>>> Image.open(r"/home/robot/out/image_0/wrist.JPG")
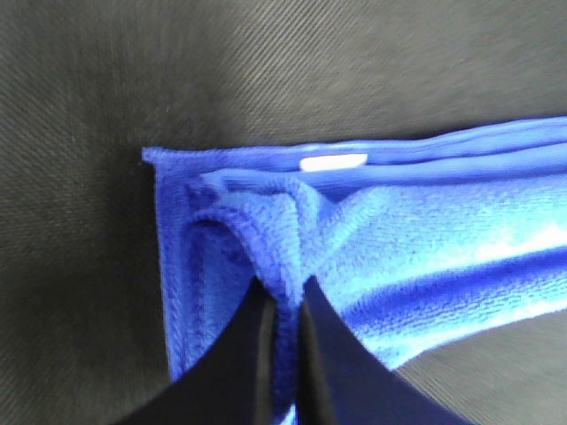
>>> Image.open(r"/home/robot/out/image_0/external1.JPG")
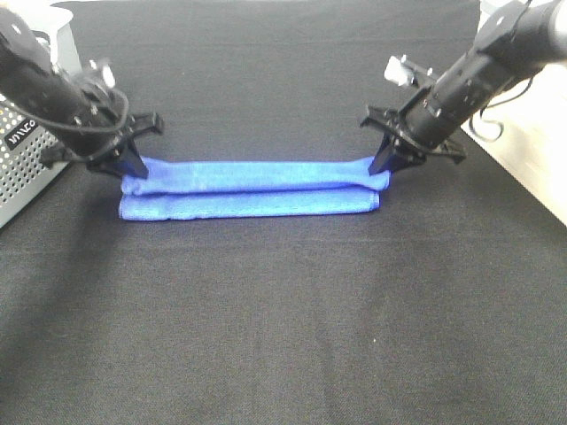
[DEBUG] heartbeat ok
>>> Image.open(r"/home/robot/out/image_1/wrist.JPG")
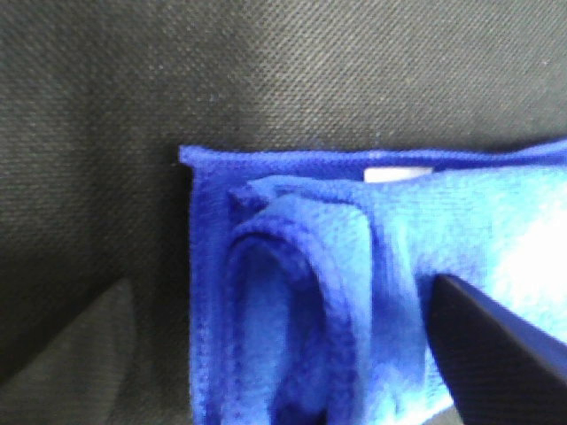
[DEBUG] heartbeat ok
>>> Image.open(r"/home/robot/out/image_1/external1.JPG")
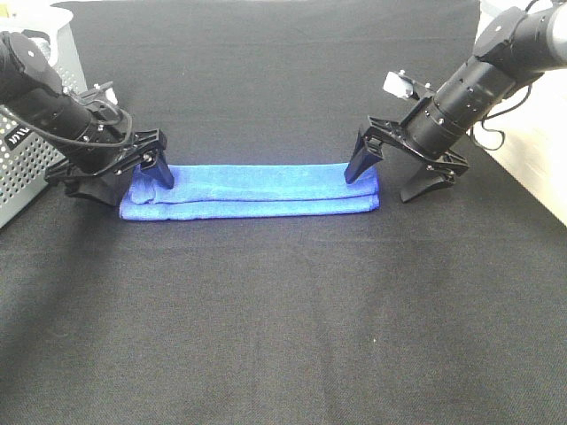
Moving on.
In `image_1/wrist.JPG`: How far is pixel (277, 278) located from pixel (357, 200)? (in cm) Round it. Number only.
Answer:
3
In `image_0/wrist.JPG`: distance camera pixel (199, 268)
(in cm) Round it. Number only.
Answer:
14
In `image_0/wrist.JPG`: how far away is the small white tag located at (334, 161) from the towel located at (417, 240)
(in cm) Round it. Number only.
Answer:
4
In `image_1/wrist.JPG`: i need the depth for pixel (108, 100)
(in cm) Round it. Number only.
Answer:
11
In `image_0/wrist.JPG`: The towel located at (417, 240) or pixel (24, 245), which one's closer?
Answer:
pixel (24, 245)
